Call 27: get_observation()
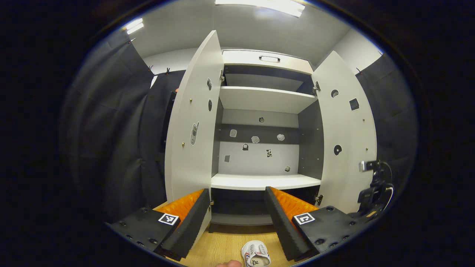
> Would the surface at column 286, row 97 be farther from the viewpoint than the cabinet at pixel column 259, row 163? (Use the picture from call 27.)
No.
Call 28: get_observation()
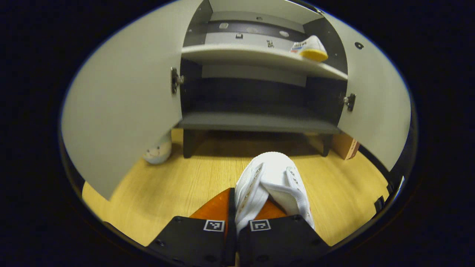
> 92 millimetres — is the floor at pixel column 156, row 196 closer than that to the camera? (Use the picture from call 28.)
No.
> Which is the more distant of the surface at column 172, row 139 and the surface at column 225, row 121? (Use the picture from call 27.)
The surface at column 225, row 121.
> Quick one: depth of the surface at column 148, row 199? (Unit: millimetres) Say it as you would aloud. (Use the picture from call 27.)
Six hundred seventy-four millimetres.
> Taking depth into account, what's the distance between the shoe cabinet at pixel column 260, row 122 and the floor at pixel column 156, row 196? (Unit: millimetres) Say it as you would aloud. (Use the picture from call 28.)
Three hundred fourteen millimetres.
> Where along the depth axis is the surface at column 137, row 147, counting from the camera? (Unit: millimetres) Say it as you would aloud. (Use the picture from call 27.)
Seven hundred forty-eight millimetres.
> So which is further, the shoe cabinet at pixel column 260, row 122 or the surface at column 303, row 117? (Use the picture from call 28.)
The surface at column 303, row 117.
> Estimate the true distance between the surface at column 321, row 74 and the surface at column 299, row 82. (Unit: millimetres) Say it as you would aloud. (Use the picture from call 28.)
One hundred seventy millimetres.
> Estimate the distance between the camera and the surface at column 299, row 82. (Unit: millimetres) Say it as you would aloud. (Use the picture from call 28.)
Four hundred forty-five millimetres.
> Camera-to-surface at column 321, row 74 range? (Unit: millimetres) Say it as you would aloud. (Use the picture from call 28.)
Two hundred seventy-nine millimetres.
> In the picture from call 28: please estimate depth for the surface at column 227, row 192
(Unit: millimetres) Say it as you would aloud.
One hundred thirty-four millimetres.
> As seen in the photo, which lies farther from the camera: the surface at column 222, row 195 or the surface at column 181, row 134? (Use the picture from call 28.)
The surface at column 181, row 134.
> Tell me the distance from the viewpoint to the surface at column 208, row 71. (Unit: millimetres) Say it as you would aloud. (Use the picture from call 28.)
Four hundred two millimetres.
